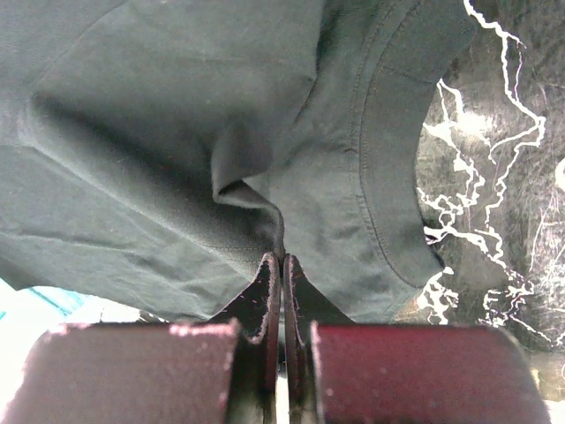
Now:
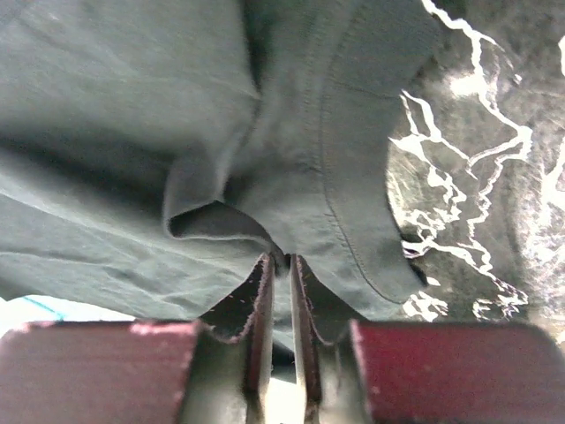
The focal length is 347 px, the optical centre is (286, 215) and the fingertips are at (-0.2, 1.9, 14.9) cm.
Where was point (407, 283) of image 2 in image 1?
[426, 264]
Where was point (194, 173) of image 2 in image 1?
[244, 149]
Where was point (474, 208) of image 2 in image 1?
[491, 193]
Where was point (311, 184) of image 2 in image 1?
[348, 164]
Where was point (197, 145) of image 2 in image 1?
[250, 122]
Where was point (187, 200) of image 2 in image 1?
[234, 173]
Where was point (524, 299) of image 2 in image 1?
[531, 289]
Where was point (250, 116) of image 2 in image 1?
[304, 97]
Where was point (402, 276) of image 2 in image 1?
[421, 257]
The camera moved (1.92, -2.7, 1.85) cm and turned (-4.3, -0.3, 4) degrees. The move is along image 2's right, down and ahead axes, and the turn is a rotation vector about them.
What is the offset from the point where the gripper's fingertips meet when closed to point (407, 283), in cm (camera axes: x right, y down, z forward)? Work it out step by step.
Match in image 1: (426, 264)
Lens distortion: small
With the camera's turn undone = (426, 264) rotated by (4.3, 0.3, -4) degrees = (429, 228)
Parallax in y = 228 - 283 = -55 px
Pixels from centre = 228 - 215 = 13 px
Depth = (focal length * move down - pixels from centre * move ahead) / parallax = (347 * (-2.7) - 13 * 1.85) / (-55) = (-936.9 - 24.05) / (-55) = -960.95 / (-55) = 17.5 cm
Right of the camera = (x - centre x) * depth / focal length = (407 - 286) * 17.5 / 347 = 6.1 cm
Down from the camera = (y - centre y) * depth / focal length = (283 - 215) * 17.5 / 347 = 3.4 cm
From the fingertips = (right, down, depth) - fingertips = (6.1, 3.4, 17.5) - (-0.2, 1.9, 14.9) = (6.3, 1.5, 2.6) cm
Would the fingertips close on that exact spot? no
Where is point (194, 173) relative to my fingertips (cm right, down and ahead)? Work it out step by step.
Match in image 1: (244, 149)
Lens distortion: small
With the camera's turn undone = (244, 149) rotated by (4.3, 0.3, -4) degrees = (240, 125)
Parallax in y = 125 - 173 = -48 px
Pixels from centre = 125 - 215 = -90 px
Depth = (focal length * move down - pixels from centre * move ahead) / parallax = (347 * (-2.7) - (-90) * 1.85) / (-48) = (-936.9 - (-166.5)) / (-48) = -770.4 / (-48) = 16.1 cm
Right of the camera = (x - centre x) * depth / focal length = (194 - 286) * 16.1 / 347 = -4.3 cm
Down from the camera = (y - centre y) * depth / focal length = (173 - 215) * 16.1 / 347 = -1.9 cm
From the fingertips = (right, down, depth) - fingertips = (-4.3, -1.9, 16.1) - (-0.2, 1.9, 14.9) = (-4.1, -3.8, 1.2) cm
Would the fingertips close on that exact spot? no
